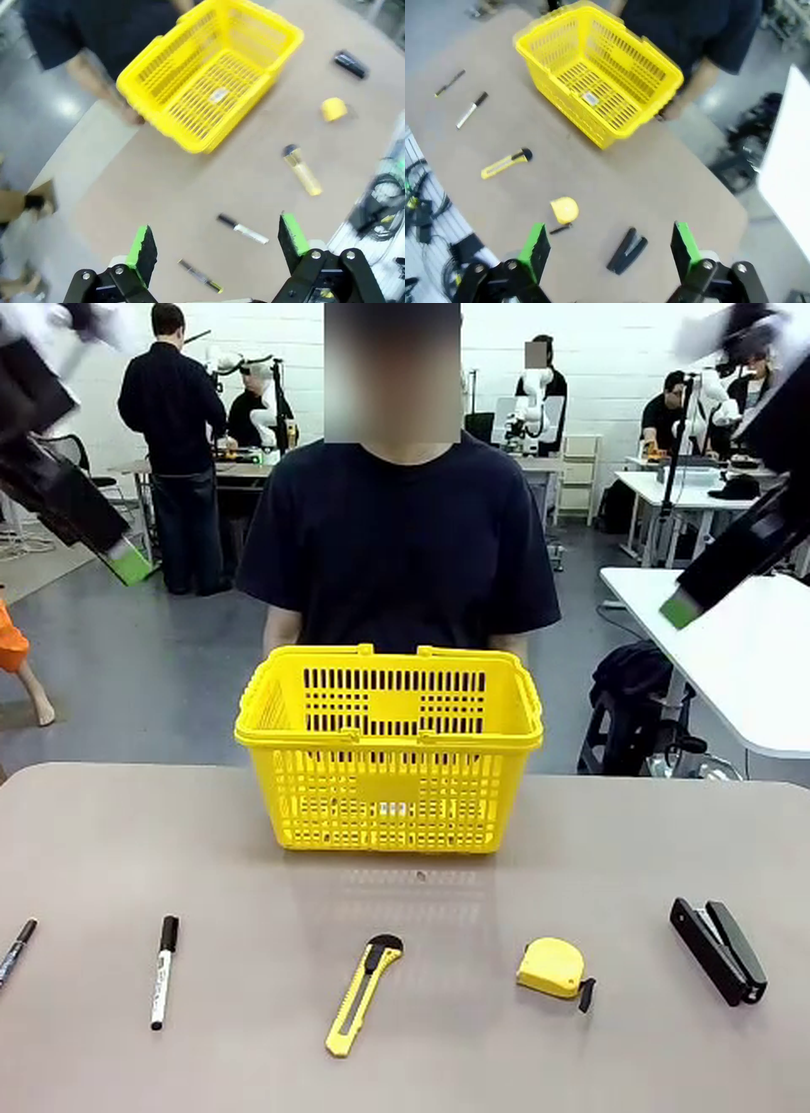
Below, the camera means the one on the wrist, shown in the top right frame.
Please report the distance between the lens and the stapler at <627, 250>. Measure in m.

0.522

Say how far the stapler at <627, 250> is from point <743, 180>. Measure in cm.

166.2

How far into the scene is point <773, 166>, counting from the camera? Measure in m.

0.754

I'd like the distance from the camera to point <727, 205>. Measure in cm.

63.7

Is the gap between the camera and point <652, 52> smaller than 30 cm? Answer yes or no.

no

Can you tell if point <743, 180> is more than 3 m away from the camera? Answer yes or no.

no

